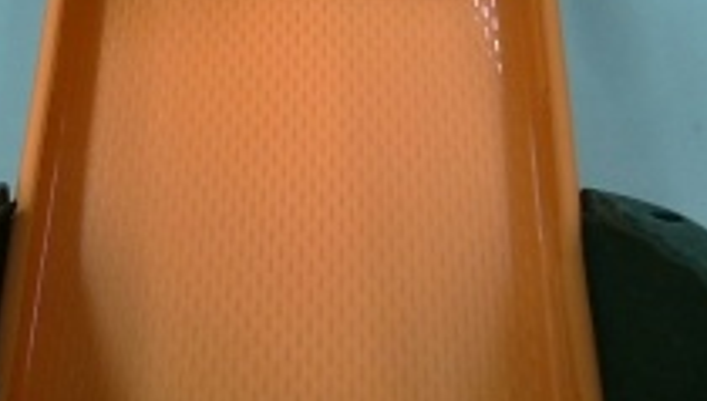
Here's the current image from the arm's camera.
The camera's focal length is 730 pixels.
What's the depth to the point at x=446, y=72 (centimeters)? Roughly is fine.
10

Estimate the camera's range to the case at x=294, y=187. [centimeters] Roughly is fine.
9

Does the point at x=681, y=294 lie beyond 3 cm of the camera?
yes

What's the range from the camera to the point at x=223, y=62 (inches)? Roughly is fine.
4

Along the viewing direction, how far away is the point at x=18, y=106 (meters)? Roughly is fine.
0.20

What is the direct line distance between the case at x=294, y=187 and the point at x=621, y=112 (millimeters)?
159

